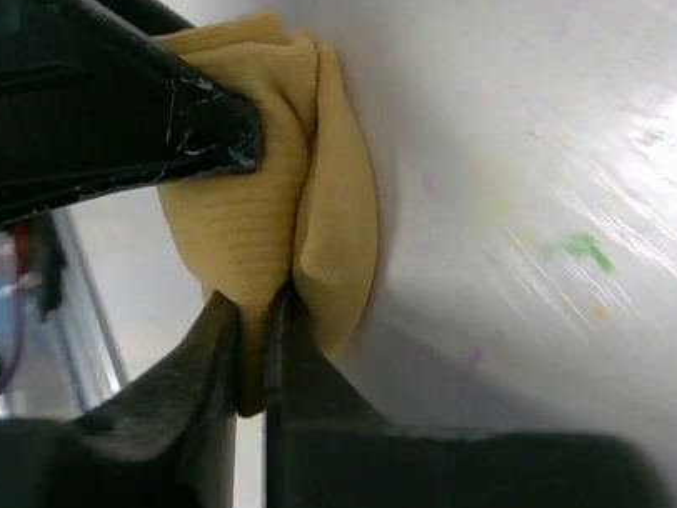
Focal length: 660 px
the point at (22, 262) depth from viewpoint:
42.7 centimeters
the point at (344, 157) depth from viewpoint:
12.7 centimeters
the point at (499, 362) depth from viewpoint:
11.0 centimeters
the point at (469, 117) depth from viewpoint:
10.8 centimeters
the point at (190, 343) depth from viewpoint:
10.7 centimeters
